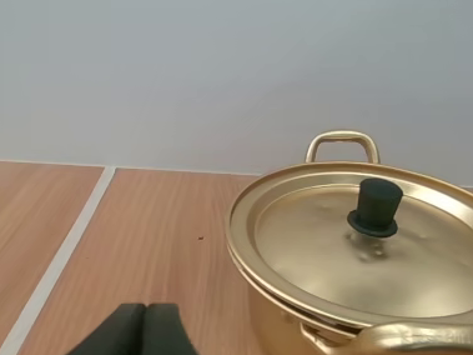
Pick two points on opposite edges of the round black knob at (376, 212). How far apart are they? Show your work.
True span: about 3.3 cm
Opposite edges: (367, 235), (389, 181)
Span in the image = sqrt((389 - 367)^2 + (235 - 181)^2) = 58 px
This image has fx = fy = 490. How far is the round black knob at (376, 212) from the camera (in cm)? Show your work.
Depth = focal length * true span / span in the image = 490 * 3.3 / 58 = 27.9 cm
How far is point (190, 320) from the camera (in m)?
0.317
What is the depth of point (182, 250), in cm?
38.5
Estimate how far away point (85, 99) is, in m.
0.476
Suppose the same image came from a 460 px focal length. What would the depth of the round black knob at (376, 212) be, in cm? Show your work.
Depth = focal length * true span / span in the image = 460 * 3.3 / 58 = 26.2 cm
